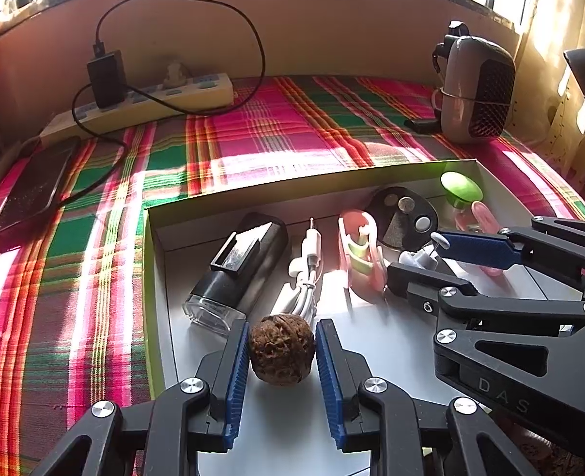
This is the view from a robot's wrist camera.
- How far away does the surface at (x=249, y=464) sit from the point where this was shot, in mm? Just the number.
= 94
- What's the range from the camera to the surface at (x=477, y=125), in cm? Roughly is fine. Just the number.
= 28
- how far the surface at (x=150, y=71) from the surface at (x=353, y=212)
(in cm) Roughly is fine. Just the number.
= 39
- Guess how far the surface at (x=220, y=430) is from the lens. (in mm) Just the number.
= 63
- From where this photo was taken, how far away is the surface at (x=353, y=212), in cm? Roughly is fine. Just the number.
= 17
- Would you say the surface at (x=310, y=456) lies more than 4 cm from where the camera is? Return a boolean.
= True
